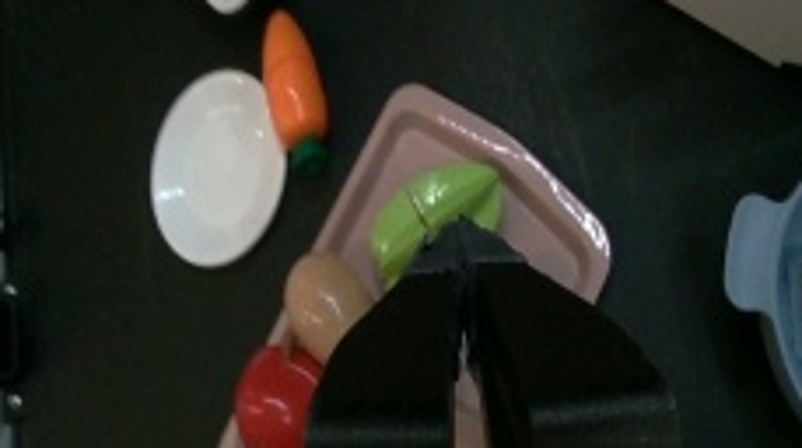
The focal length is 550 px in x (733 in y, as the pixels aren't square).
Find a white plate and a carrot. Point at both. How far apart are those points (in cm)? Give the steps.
White plate: pixel (222, 166), depth ~ 37.3 cm
Carrot: pixel (299, 103), depth ~ 33.7 cm
Offset in the image plane ~ 6.8 cm
Depth offset = 37.3 - 33.7 = 3.6 cm
Distance = sqrt(offset in the image plane**2 + depth offset**2) = sqrt(6.8**2 + 3.6**2) = 7.7 cm
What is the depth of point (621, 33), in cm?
33.3
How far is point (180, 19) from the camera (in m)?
0.41
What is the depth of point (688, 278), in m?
0.30
